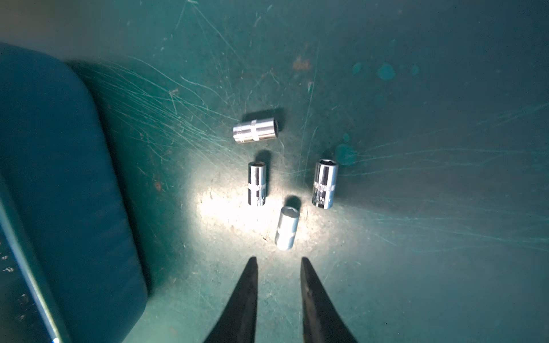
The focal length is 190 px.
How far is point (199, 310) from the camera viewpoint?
174 millimetres

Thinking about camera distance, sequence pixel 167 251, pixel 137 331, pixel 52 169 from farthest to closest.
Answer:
1. pixel 137 331
2. pixel 167 251
3. pixel 52 169

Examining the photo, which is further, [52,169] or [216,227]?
[216,227]

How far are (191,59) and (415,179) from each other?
150 millimetres

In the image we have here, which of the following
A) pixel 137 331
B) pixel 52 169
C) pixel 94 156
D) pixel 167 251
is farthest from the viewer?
pixel 137 331

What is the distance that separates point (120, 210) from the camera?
0.150 meters

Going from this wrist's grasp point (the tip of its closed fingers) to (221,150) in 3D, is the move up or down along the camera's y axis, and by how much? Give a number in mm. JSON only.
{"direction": "up", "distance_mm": 60}

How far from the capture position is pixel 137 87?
134 mm

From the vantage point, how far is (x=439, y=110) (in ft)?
0.328

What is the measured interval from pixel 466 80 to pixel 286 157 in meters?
0.098

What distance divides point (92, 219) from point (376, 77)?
0.190m

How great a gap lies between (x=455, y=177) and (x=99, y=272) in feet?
0.733

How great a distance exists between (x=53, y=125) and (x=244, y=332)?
140 millimetres

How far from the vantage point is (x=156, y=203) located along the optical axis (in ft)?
0.508

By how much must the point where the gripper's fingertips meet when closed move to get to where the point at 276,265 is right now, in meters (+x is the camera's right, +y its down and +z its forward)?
(0.002, 0.019, 0.049)

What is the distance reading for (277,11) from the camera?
10.5 cm

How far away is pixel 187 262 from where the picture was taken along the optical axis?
16.2cm

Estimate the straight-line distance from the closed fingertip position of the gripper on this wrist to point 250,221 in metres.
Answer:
0.050

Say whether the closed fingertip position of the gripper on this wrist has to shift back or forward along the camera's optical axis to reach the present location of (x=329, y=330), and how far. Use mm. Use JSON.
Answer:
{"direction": "back", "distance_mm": 38}

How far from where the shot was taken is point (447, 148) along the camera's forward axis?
0.103m

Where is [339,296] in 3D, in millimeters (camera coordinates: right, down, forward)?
(48, 88, 139)

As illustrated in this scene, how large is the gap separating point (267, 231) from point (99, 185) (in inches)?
4.70

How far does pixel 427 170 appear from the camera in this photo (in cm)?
10.7

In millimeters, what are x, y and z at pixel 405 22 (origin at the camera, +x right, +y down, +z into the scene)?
(65, -66, 95)

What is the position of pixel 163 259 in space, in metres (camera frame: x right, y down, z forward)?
(-0.096, 0.076, 0.168)

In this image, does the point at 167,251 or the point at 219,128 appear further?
the point at 167,251

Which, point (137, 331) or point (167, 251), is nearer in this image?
point (167, 251)
